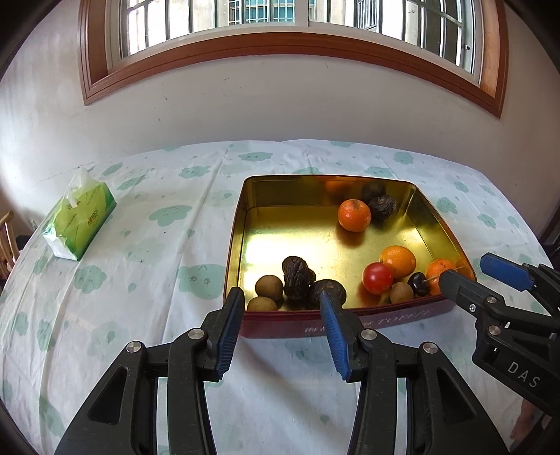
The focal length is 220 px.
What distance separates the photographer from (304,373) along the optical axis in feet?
0.481

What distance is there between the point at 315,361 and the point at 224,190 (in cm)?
27.0

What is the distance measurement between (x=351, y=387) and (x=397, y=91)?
2.241 ft

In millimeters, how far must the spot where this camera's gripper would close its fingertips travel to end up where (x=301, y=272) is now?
48

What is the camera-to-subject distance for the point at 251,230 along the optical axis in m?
0.259

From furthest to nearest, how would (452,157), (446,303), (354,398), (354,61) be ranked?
1. (452,157)
2. (354,61)
3. (446,303)
4. (354,398)

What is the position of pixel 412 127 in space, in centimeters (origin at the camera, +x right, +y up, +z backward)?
(40.9, 34.2, -52.0)

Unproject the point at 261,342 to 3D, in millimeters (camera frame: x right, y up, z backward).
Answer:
(-17, -89, -166)

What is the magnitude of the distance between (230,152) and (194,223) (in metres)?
0.224

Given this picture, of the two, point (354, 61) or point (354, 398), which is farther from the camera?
point (354, 61)

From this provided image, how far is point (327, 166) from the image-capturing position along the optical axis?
381mm

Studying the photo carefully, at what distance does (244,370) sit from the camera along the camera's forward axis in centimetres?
14.8

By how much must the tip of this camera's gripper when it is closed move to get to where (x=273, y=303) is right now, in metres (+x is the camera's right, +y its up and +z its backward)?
(-0.006, -0.021, -0.043)

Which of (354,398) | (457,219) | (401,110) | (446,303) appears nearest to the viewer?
(354,398)

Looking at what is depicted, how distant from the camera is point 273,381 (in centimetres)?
14.2

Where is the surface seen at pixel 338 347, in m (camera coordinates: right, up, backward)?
(0.023, -0.045, -0.077)

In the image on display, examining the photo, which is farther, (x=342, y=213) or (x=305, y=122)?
(x=305, y=122)

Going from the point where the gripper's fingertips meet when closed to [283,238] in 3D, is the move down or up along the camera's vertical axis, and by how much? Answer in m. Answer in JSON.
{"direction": "up", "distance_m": 0.033}

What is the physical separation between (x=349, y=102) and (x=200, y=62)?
1.414ft

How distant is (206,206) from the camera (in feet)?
0.967

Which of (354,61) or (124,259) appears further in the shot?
(354,61)

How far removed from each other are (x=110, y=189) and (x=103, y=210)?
0.404 ft

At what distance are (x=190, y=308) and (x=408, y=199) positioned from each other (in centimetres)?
31.7

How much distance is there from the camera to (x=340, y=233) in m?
0.259

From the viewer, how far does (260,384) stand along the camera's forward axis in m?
0.140

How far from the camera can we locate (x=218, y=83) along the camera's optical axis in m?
0.463

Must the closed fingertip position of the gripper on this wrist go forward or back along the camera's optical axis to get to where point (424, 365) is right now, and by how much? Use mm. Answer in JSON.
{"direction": "back", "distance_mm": 77}
